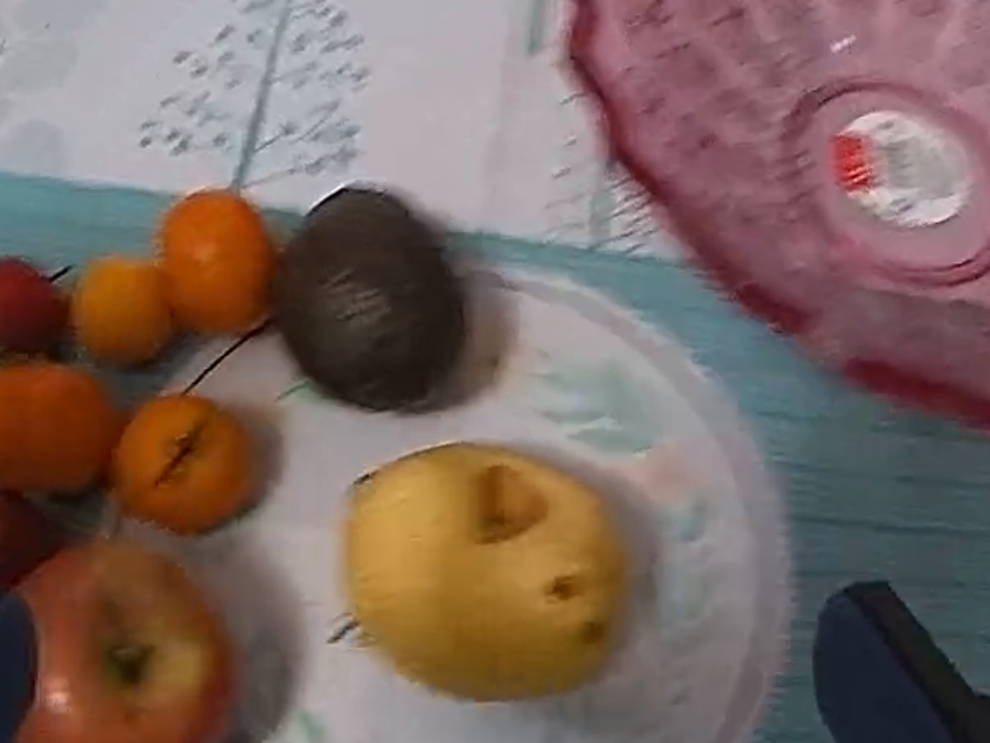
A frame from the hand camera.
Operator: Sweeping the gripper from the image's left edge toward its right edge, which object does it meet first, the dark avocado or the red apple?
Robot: The red apple.
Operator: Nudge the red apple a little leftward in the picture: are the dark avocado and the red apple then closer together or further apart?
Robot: Further apart.
